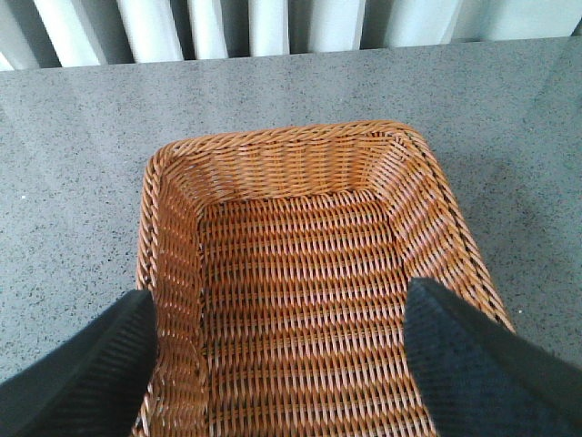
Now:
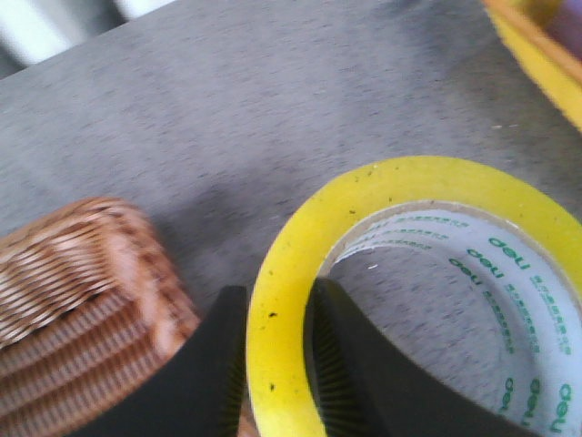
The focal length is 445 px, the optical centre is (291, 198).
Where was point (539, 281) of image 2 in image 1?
out of view
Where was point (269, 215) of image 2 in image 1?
[480, 189]
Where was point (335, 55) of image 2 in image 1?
[545, 111]
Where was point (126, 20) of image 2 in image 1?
[392, 46]
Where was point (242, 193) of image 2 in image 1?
[461, 169]
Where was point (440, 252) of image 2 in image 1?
out of view
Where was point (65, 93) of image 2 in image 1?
[344, 73]
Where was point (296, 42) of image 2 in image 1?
[516, 94]
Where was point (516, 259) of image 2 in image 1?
out of view
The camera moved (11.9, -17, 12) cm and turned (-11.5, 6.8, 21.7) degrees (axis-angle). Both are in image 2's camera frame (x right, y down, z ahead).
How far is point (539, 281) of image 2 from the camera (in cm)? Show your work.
Match in image 1: out of view, so can't triangulate
Estimated depth ≈ 12.7 cm
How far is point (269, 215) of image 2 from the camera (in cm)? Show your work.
Match in image 1: (480, 189)
Lens distortion: small
Corrected for the turn = (480, 189) rotated by (11.5, -6.8, -21.7) degrees = (394, 42)
Disparity in y = 42 − 215 = -173 px
Pixels from centre = 42 − 198 = -156 px
Depth = (focal length × move down − pixels from centre × move ahead) / disparity = (445 × (-17) − (-156) × 12) / (-173) = (-7565 − (-1872)) / (-173) = -5693 / (-173) = 32.9 cm
